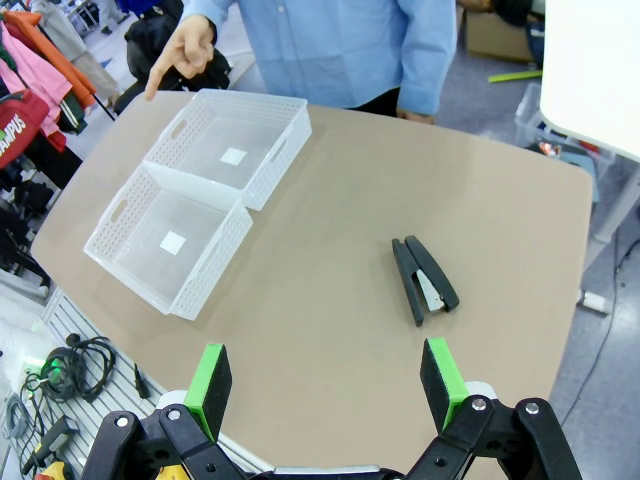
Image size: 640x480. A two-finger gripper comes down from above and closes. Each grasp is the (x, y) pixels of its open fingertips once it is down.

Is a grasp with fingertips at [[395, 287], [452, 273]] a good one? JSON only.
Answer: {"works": true}

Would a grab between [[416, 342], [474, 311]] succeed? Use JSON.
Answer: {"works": false, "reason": "misses"}

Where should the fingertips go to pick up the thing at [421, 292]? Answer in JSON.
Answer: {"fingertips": [[396, 288], [448, 271]]}

